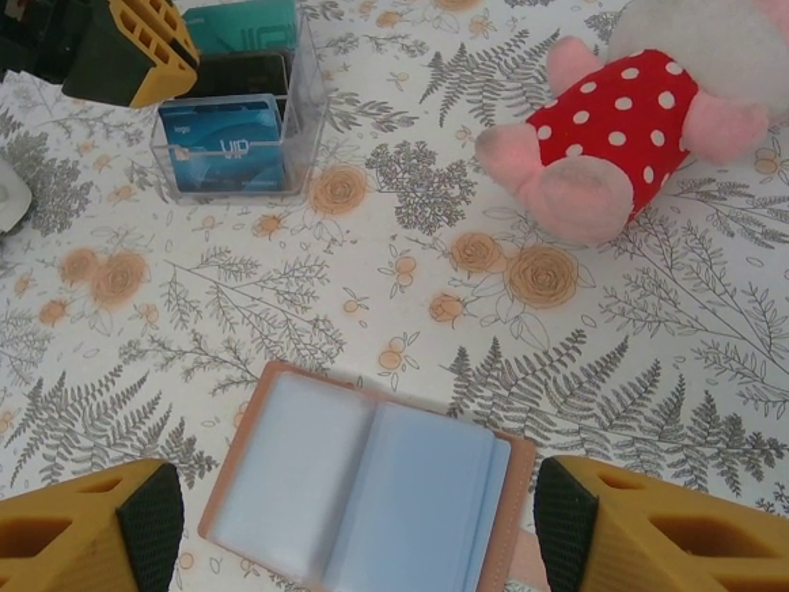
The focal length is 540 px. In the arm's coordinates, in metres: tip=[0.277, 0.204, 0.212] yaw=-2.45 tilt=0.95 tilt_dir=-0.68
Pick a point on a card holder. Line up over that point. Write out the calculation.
Card holder: at (383, 504)
Spot straight below the gripper: (463, 529)
Offset right in the image ≈ -0.038 m
Offset up in the image ≈ 0.012 m
Image right, in the arm's axes = (cos(yaw), sin(yaw)) = (cos(-2.45), sin(-2.45)) = (-0.770, -0.638)
Image up, in the arm's axes = (-sin(yaw), cos(yaw)) = (0.638, -0.770)
Move = offset right × image right + offset up × image up = -0.038 × (-0.770, -0.638) + 0.012 × (0.638, -0.770) = (0.037, 0.015) m
Target = tip + move = (0.277, 0.204) + (0.037, 0.015) = (0.314, 0.219) m
Distance to move = √(0.037² + 0.015²) = 0.040 m
Lined up before moving (within 0.02 m)? 0.040 ≥ 0.02, so no
